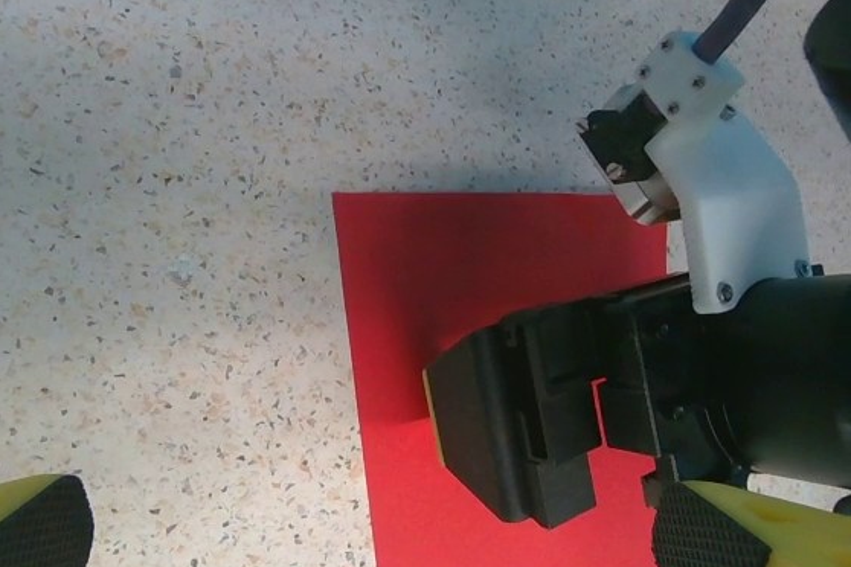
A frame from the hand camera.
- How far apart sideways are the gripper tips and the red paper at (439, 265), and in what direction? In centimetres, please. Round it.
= right: 3
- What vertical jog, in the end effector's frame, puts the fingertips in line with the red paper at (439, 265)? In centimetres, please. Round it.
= down: 3
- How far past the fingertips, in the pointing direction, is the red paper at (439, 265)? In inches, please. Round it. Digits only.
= 6
